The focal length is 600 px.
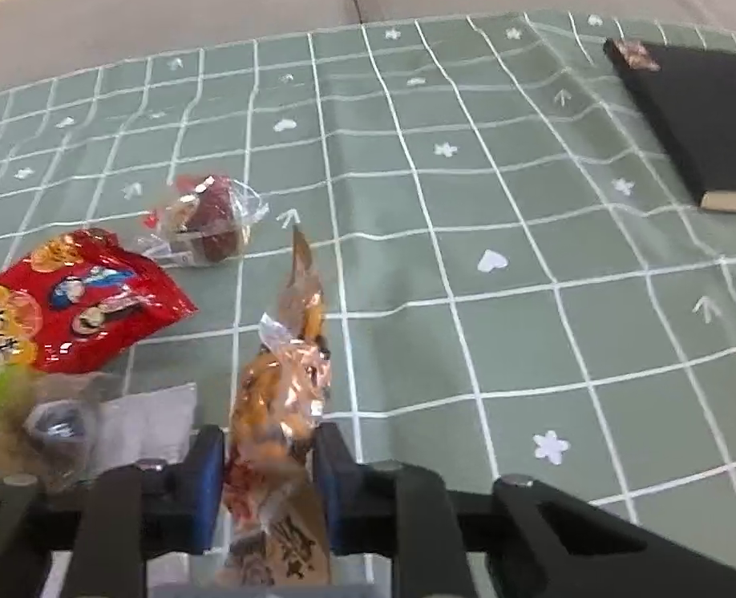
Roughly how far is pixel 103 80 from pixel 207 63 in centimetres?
9.6

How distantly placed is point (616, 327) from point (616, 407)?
41 mm

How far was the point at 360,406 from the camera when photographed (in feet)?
0.737

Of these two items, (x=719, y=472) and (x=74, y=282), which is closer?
(x=719, y=472)

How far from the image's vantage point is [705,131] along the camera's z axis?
0.331 meters

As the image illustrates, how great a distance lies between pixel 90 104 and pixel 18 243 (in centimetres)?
17.8

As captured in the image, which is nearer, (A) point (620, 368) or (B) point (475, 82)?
(A) point (620, 368)

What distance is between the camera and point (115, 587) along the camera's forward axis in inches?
2.23

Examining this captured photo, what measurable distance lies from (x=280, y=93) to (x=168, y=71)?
124mm

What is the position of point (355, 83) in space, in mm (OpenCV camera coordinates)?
(-6, -154, 413)

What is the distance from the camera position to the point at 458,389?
228 mm

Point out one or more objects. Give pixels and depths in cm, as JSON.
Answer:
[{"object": "green cloth", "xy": [520, 255], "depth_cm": 27.7}, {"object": "brown pack", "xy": [280, 423], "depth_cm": 13.7}]

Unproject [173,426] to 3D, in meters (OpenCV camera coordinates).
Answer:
(-0.072, 0.049, 0.214)

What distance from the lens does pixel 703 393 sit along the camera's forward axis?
0.218m

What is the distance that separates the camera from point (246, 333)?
0.254m

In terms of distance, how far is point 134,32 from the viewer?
531mm

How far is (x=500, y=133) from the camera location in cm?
35.2

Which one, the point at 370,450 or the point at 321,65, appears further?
the point at 321,65
